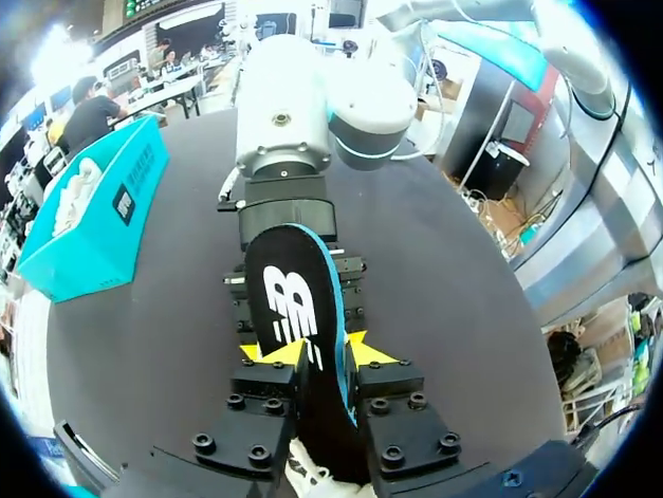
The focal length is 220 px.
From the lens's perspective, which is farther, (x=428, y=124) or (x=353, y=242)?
(x=428, y=124)

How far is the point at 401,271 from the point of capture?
304 millimetres

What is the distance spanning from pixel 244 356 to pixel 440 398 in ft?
0.780

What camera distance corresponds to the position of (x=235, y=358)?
213 millimetres

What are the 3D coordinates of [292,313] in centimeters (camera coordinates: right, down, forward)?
(-2.2, 3.7, 12.4)

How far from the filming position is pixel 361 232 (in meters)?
0.338

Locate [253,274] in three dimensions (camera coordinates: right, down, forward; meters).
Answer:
(-0.049, 0.016, 0.133)

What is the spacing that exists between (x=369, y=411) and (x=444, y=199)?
17.70 inches

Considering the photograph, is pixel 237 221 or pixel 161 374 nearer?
pixel 161 374

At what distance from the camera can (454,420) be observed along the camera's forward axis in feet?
0.601

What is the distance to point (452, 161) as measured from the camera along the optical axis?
1.687m

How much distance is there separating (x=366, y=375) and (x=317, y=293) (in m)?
0.052

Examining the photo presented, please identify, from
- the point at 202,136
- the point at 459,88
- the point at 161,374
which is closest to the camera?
the point at 161,374

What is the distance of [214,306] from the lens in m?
0.246

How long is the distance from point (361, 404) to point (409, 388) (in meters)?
0.019

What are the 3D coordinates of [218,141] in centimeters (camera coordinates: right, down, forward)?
(-29.0, -28.1, 47.6)

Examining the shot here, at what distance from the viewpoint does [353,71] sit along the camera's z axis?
0.188m

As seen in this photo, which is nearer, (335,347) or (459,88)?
(335,347)

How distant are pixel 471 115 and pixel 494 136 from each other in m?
0.254

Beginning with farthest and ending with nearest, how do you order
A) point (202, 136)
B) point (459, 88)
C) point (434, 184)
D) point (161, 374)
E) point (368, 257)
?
point (459, 88), point (202, 136), point (434, 184), point (368, 257), point (161, 374)

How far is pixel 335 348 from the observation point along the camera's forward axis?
0.109 metres

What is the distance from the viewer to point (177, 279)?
0.845ft

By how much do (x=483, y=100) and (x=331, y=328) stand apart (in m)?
1.973
